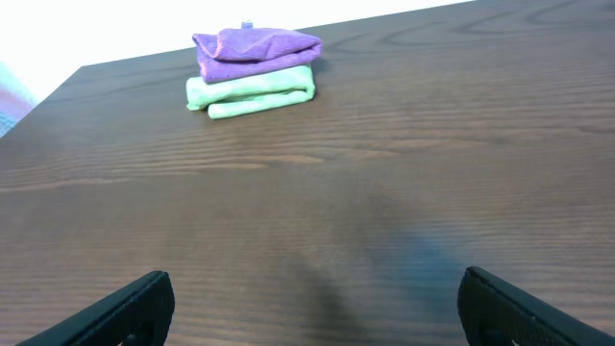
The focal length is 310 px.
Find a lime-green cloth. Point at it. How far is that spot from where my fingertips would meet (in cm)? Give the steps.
Where the fingertips would meet: at (306, 284), depth: about 9.5 cm
Lime-green cloth: at (276, 89), depth: about 38.6 cm
Ahead = object depth - fingertip depth = 38.6 - 9.5 = 29.1 cm
Right of the fingertips: about -4.1 cm
Down from the fingertips: about -13.7 cm
Distance = sqrt(ahead^2 + right^2 + down^2) = sqrt(29.1^2 + (-4.1)^2 + (-13.7)^2) = 32.4 cm
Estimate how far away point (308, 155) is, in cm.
32.8
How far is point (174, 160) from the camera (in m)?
0.363
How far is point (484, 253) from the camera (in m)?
0.224
